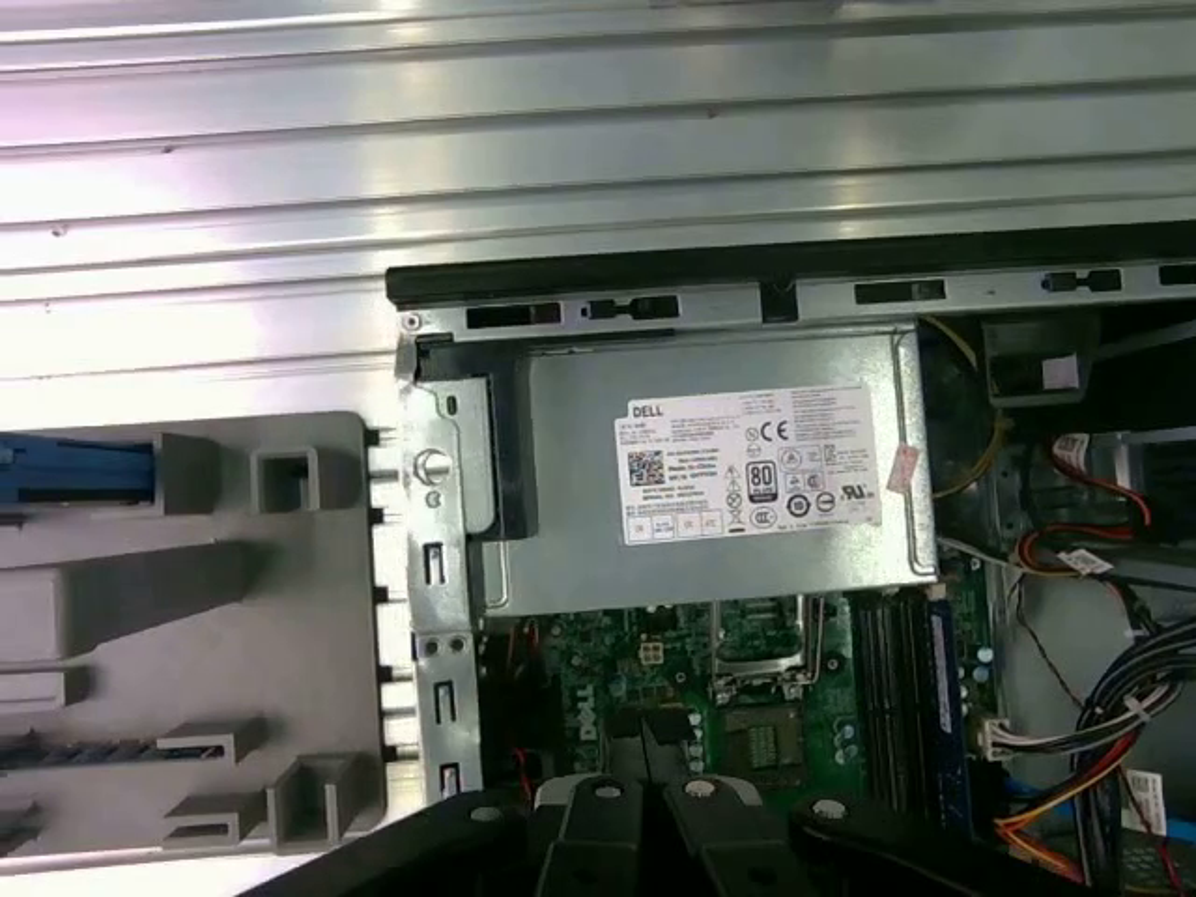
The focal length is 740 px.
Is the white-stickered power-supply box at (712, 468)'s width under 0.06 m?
no
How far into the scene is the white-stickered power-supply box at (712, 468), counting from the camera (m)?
0.220 m
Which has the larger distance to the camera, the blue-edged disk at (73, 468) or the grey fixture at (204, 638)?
the grey fixture
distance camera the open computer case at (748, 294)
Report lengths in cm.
21.3 cm
